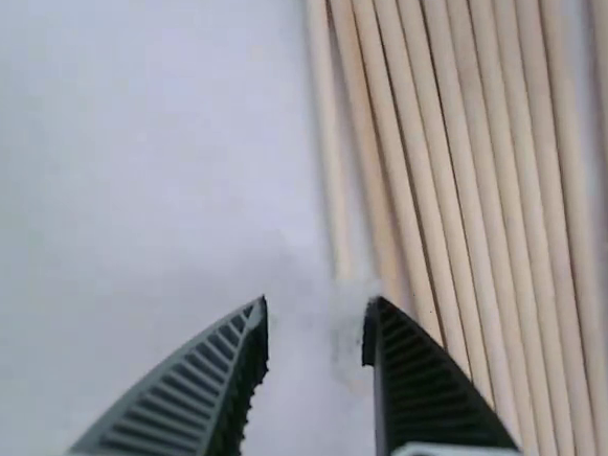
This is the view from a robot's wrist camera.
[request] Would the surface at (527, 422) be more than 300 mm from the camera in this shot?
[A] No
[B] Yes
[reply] A
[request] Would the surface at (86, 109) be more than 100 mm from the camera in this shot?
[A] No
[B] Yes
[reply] B
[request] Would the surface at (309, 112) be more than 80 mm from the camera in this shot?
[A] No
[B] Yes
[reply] B
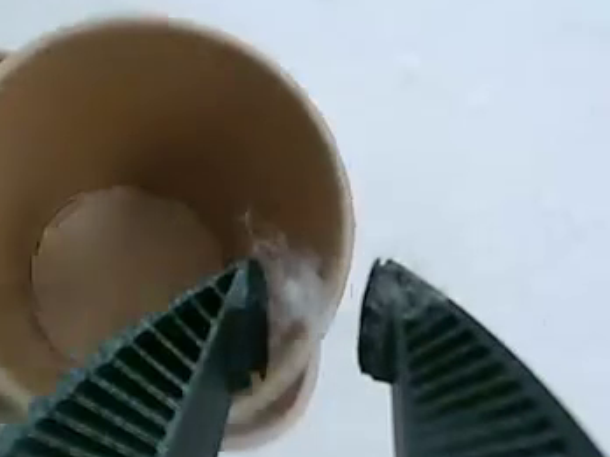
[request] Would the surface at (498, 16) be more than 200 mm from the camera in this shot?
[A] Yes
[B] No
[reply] A
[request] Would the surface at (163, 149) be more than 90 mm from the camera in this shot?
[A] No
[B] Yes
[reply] B
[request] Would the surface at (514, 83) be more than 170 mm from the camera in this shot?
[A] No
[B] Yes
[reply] B
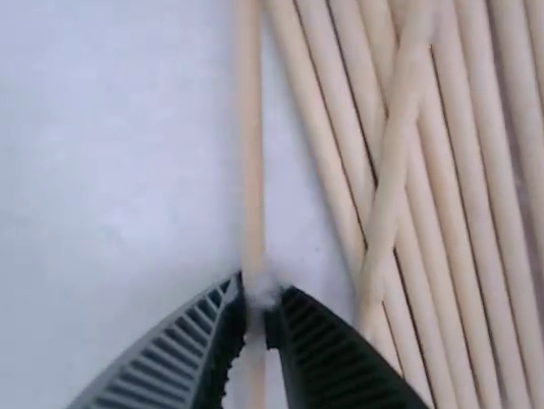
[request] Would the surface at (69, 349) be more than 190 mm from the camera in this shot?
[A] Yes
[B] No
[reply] B
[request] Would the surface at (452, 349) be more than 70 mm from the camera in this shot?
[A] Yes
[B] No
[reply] A
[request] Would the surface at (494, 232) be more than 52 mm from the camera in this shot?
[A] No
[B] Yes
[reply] B
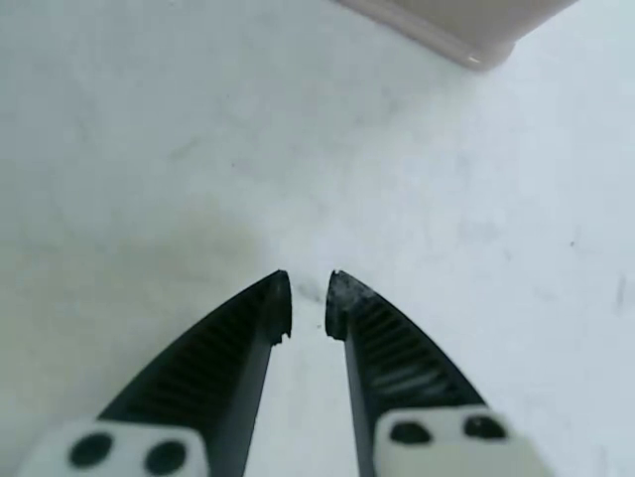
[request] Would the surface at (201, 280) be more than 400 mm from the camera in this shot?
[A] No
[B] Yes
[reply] A
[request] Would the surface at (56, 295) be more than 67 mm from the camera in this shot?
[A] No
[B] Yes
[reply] B
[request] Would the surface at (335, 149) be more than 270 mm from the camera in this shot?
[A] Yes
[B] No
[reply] B
